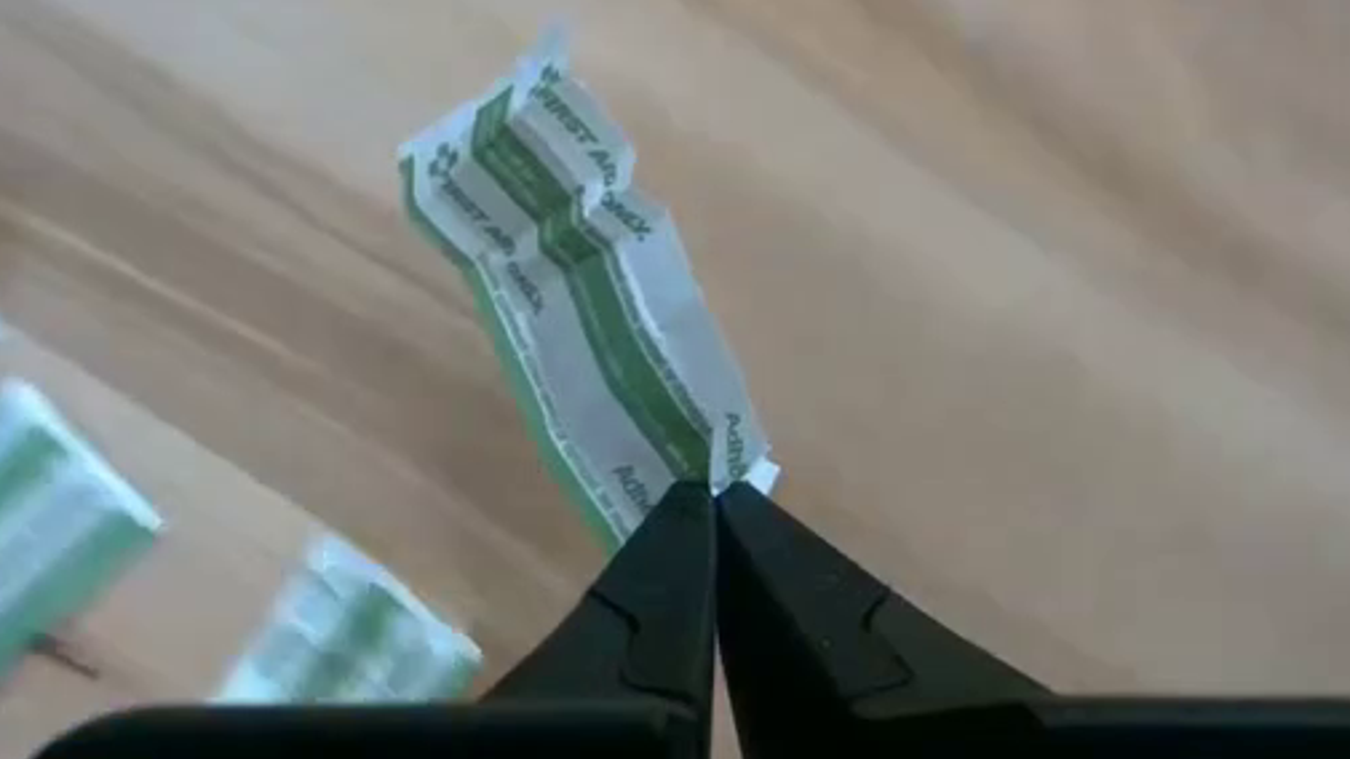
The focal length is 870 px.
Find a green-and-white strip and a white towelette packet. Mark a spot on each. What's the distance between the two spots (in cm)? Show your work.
Green-and-white strip: at (1, 543), depth ≈ 15.4 cm
White towelette packet: at (560, 244), depth ≈ 13.2 cm
Difference in the image plane ≈ 11.4 cm
Depth difference = 15.4 − 13.2 = 2.2 cm
Distance = √(difference in the image plane² + depth difference²) = √(11.4² + 2.2²) = 11.6 cm
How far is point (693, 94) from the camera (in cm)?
13.0
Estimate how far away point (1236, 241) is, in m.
0.122
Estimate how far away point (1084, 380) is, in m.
0.127
